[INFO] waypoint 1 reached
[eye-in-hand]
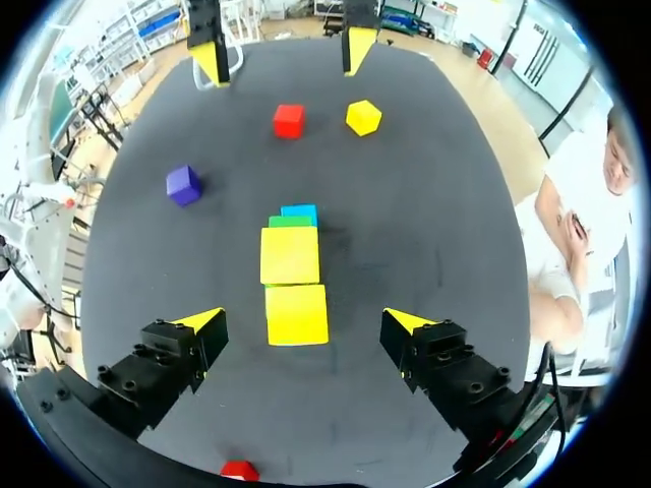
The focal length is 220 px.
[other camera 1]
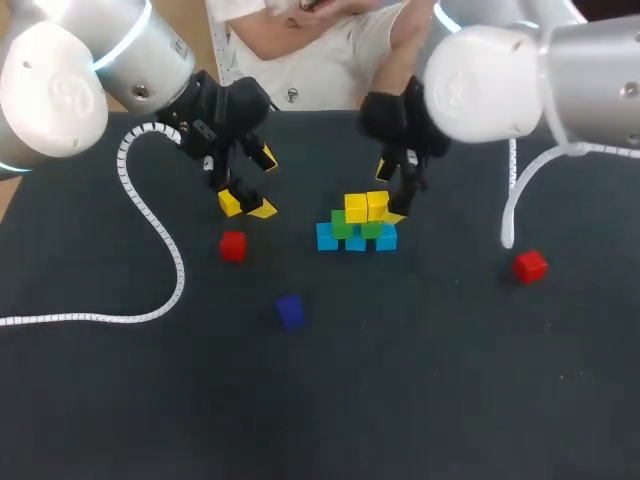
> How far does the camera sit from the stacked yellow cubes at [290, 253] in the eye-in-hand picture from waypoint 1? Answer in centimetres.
11.0 cm
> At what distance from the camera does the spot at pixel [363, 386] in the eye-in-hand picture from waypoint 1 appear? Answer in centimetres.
16.1 cm
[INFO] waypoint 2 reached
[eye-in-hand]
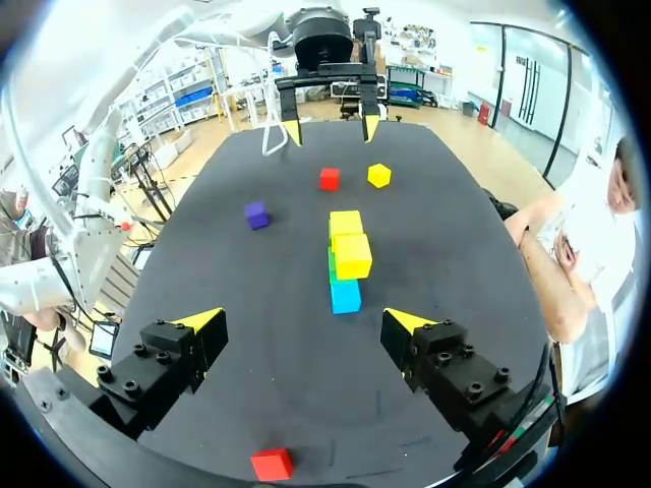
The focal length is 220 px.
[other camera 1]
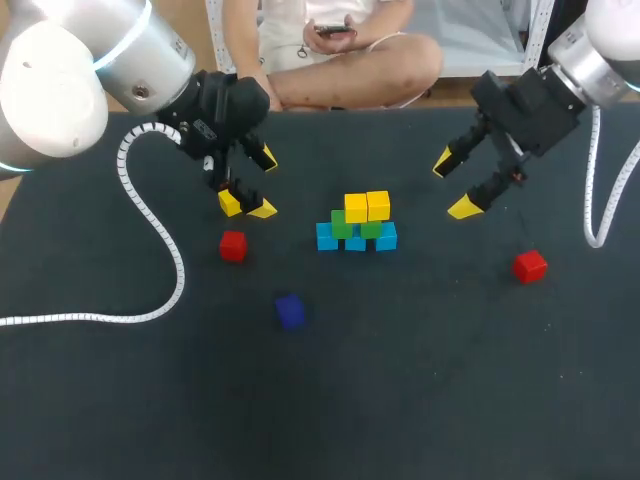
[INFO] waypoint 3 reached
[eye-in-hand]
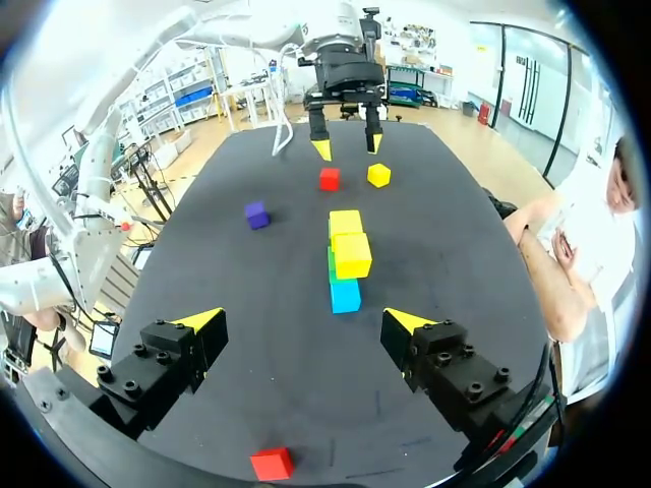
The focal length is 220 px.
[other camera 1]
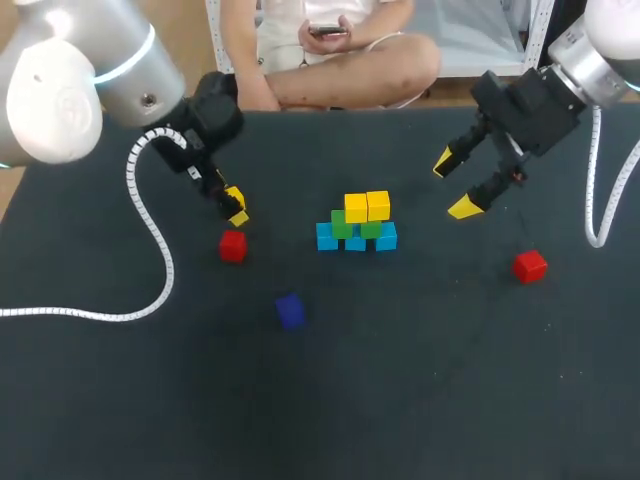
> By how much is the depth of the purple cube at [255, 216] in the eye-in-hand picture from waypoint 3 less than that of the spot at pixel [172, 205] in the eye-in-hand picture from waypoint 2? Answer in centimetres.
140.1 cm
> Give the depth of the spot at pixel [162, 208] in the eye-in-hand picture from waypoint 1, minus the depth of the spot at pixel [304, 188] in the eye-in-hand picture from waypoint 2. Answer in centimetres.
-17.8 cm
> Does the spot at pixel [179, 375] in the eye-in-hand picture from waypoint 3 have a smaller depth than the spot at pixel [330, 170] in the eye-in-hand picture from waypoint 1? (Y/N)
Y
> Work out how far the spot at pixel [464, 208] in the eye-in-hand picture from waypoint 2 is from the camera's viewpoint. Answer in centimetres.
32.6 cm
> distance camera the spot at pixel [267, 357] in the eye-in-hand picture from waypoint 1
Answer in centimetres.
17.1 cm
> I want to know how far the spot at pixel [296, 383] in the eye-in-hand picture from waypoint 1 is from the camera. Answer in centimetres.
16.3 cm
